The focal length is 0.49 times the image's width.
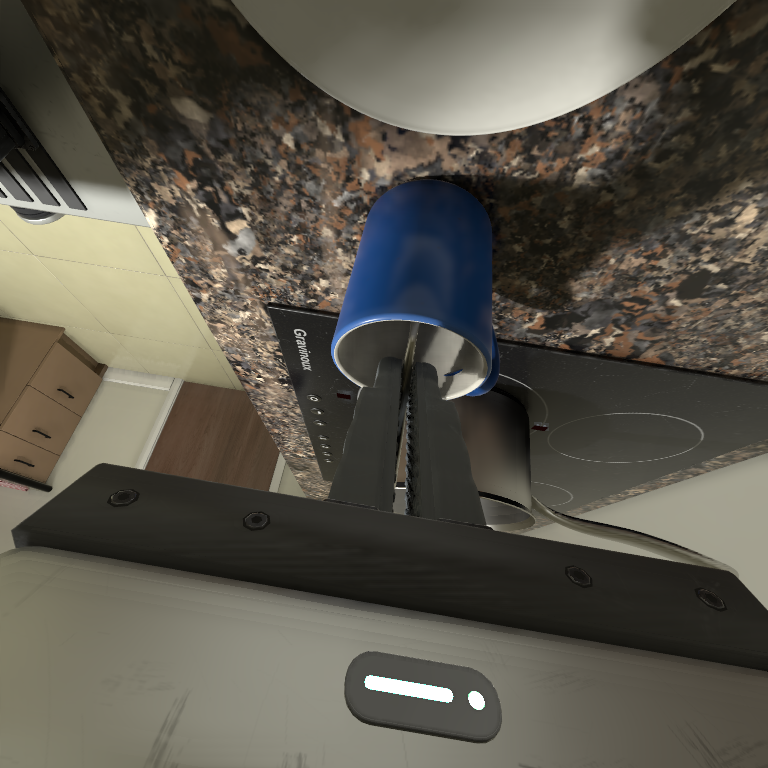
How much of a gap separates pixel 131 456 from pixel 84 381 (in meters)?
0.573

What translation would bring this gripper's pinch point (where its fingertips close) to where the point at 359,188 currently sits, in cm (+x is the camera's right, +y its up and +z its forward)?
(-2.5, 10.8, 1.2)

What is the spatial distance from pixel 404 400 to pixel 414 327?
0.038 m

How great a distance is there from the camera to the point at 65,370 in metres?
2.337

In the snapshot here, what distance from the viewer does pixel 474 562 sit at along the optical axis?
6.9 centimetres

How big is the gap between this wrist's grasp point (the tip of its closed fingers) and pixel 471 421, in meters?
0.162

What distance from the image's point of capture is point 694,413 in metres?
0.367

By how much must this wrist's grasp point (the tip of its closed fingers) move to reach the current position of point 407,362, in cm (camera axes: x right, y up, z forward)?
(0.1, 0.9, -0.5)

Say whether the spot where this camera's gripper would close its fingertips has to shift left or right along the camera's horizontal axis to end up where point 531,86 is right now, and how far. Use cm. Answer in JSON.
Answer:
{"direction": "right", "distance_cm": 4.6}

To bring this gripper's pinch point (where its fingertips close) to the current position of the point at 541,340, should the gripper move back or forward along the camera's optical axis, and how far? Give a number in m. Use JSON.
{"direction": "forward", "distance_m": 0.107}

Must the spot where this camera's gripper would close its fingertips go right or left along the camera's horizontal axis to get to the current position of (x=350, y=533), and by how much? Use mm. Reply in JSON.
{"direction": "left", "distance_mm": 17}

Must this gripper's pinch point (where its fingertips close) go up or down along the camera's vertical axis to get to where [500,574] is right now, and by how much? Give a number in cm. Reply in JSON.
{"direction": "down", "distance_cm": 3.5}

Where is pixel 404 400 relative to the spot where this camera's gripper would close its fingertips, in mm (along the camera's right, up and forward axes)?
(0, -10, -3)

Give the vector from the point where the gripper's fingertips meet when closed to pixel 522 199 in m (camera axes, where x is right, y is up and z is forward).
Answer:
(0.063, 0.098, 0.003)

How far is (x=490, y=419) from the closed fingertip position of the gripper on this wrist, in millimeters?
175

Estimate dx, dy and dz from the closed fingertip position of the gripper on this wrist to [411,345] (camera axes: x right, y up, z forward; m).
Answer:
(0.003, 0.018, -0.006)

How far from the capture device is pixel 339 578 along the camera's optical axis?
0.062 metres

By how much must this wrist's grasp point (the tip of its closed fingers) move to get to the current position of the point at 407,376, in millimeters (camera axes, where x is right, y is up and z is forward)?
(1, 2, -4)

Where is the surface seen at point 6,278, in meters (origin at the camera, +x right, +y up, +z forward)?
(-1.871, 0.523, 1.942)
